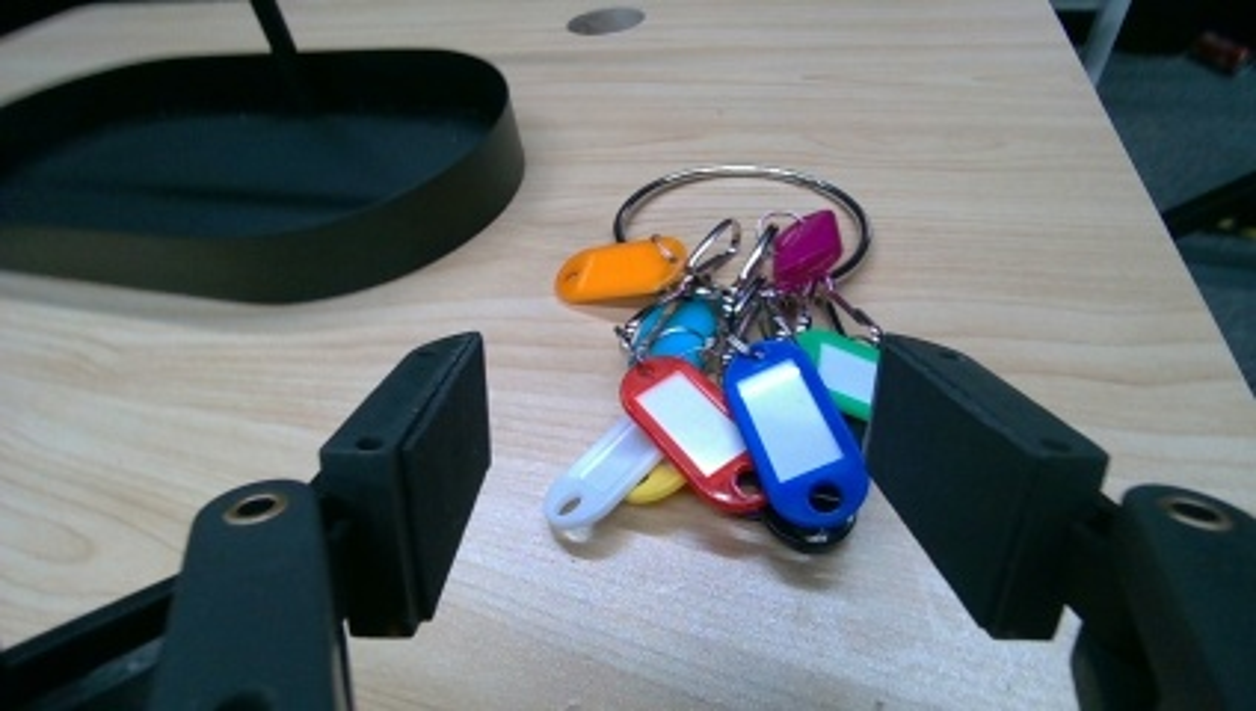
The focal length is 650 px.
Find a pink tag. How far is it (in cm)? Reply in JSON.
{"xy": [810, 244], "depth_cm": 19.8}
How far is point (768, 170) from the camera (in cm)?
25.5
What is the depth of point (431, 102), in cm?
32.5
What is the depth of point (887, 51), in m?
0.326
